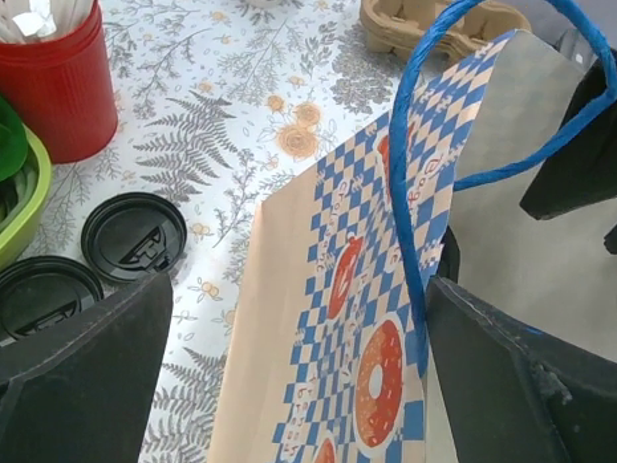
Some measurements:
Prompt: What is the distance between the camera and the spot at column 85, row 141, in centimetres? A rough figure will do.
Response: About 49 centimetres.

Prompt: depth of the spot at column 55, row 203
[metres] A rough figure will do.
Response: About 0.48 metres.

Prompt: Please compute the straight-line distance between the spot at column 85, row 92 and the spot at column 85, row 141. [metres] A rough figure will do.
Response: About 0.06 metres.

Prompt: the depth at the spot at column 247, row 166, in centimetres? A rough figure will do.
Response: About 55 centimetres.

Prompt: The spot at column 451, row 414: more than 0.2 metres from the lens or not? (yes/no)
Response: No.

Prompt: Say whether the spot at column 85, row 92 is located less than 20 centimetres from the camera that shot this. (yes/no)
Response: No.

